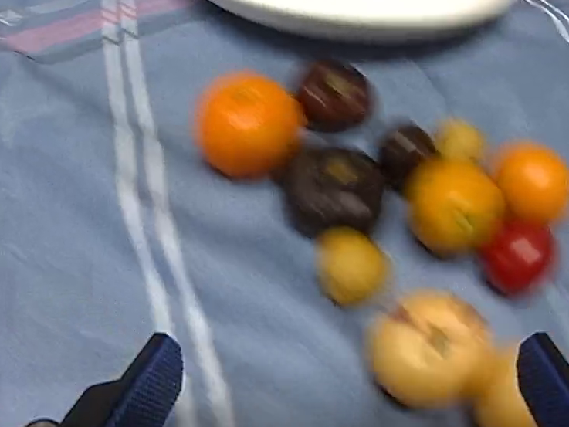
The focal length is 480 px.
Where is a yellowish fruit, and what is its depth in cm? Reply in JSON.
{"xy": [354, 266], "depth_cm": 16.9}
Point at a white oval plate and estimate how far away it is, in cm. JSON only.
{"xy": [371, 1], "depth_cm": 29.9}
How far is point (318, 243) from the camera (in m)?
0.194
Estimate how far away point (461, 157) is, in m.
0.210
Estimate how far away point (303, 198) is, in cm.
18.4
